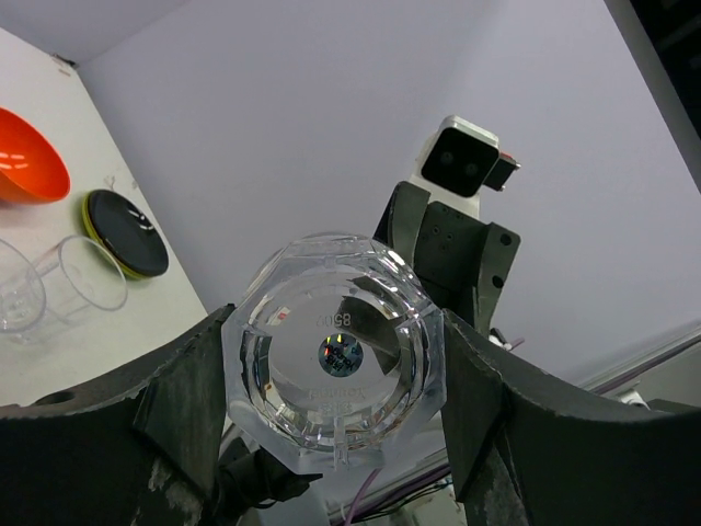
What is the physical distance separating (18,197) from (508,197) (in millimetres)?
741

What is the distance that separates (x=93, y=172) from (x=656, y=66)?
2.975m

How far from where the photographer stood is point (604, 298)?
32.06 inches

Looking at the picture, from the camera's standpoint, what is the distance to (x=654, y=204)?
0.797 metres

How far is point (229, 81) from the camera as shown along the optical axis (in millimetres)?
826

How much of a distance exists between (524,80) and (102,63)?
0.819m

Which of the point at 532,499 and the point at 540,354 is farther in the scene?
the point at 540,354

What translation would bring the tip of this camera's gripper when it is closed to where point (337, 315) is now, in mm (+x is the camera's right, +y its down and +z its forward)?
(2, -10, -22)

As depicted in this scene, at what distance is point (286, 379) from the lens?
0.128m

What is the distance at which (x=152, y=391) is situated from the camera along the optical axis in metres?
0.079

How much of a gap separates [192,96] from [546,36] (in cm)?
68.5

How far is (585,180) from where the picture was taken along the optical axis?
80.0 cm

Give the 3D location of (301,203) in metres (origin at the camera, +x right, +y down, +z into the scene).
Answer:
(-0.109, -0.123, 0.834)

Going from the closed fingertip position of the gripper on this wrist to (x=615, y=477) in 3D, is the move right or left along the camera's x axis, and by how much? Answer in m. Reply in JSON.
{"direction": "right", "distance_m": 0.039}

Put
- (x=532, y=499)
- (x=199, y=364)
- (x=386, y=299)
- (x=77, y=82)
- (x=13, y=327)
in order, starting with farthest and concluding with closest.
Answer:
(x=77, y=82) → (x=13, y=327) → (x=386, y=299) → (x=199, y=364) → (x=532, y=499)

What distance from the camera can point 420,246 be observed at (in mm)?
267

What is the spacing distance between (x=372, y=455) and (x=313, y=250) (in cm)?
6.3

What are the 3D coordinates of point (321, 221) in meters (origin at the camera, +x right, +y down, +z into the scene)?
(-0.070, -0.087, 0.834)

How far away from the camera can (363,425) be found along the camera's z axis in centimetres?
12.6

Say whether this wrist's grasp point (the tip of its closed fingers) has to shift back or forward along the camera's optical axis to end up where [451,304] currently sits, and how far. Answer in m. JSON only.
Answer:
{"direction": "forward", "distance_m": 0.112}

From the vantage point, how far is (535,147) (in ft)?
2.634

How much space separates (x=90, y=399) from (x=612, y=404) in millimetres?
87

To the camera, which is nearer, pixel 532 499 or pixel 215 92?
pixel 532 499

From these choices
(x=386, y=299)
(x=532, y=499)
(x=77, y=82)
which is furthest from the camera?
(x=77, y=82)

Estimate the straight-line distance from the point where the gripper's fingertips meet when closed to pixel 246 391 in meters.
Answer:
0.036

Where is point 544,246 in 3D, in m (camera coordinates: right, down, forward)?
(0.358, -0.039, 0.813)
